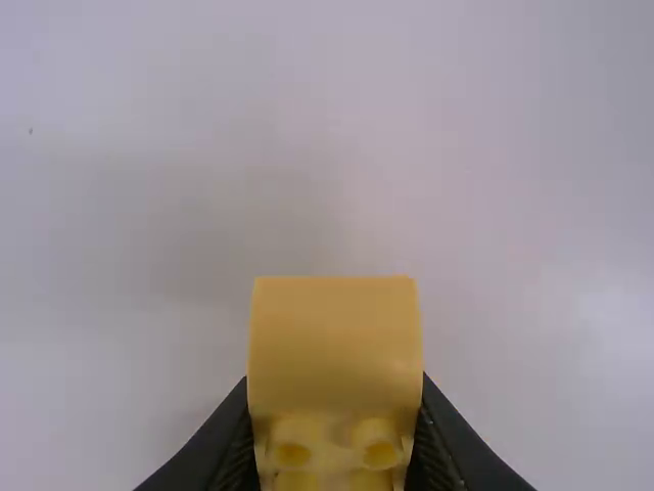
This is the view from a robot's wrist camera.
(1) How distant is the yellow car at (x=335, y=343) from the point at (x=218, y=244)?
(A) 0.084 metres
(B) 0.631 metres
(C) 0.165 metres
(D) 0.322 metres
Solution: A
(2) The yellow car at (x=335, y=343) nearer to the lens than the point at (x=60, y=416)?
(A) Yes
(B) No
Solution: A
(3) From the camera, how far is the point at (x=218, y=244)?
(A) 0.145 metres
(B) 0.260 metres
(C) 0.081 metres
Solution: A
